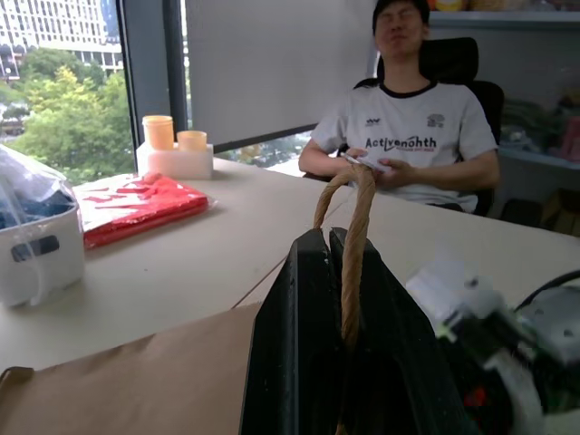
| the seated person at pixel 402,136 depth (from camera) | 1.002 m |
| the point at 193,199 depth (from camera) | 0.585 m |
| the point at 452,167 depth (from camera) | 0.944 m |
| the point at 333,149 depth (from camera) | 1.109 m |
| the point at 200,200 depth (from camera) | 0.597 m |
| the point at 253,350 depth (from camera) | 0.058 m |
